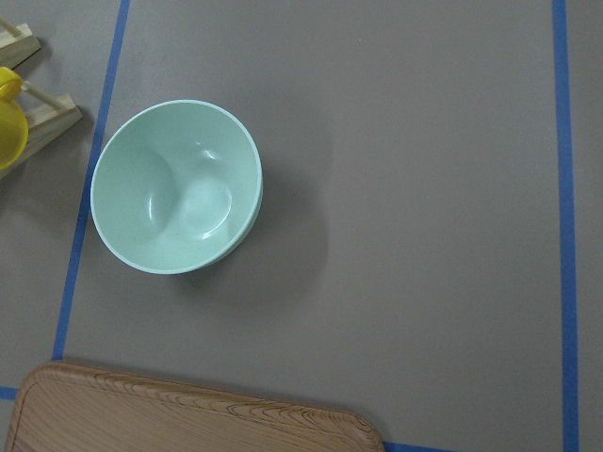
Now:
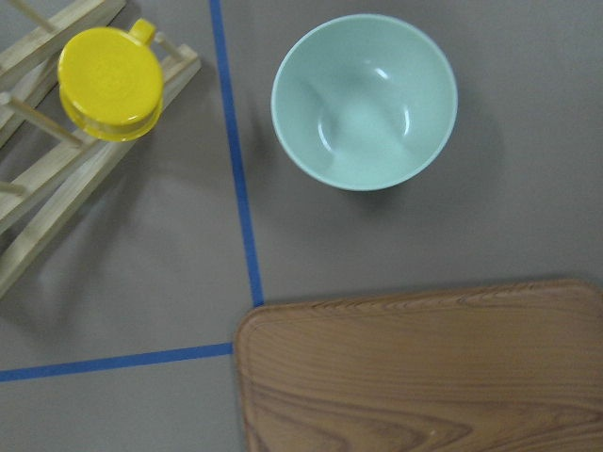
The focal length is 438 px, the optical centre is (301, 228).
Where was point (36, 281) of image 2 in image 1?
out of view
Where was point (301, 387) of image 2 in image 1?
out of view
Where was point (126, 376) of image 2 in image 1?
out of view
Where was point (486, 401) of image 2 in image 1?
out of view
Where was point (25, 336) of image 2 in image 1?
out of view
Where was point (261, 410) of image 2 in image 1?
out of view
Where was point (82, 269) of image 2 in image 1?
out of view
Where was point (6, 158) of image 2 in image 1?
out of view
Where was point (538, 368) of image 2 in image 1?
out of view
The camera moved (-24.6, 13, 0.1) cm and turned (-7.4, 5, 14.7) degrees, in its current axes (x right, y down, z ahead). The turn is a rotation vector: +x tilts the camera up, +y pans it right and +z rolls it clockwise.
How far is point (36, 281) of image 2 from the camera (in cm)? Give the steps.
In image 1: out of view, so can't triangulate
Depth ≈ 39.3 cm
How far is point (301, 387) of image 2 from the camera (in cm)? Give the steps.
In image 1: out of view, so can't triangulate
Depth ≈ 35.7 cm
